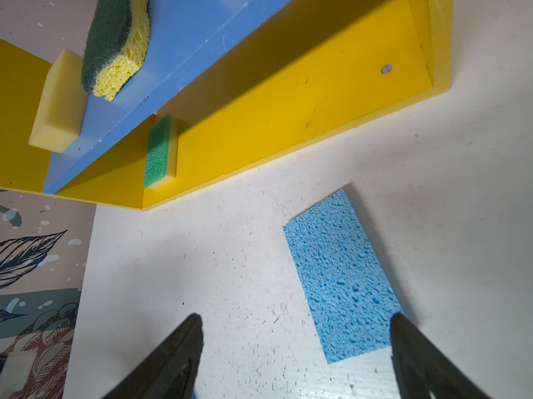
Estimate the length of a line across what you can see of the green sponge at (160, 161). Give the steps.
True size ≈ 12.0 cm
Edge pixels: (158, 187), (164, 116)
Apparent size = √((164 − 158)² + (187 − 116)²) = 71 px
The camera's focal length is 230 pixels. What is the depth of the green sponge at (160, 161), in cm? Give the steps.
Depth = focal length × true size ÷ apparent size = 230 × 12.0 ÷ 71 = 38.9 cm
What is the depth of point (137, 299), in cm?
39.8
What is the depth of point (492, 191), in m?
0.159
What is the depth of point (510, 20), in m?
0.173
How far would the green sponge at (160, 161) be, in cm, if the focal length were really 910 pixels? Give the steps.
Depth = focal length × true size ÷ apparent size = 910 × 12.0 ÷ 71 = 153.8 cm
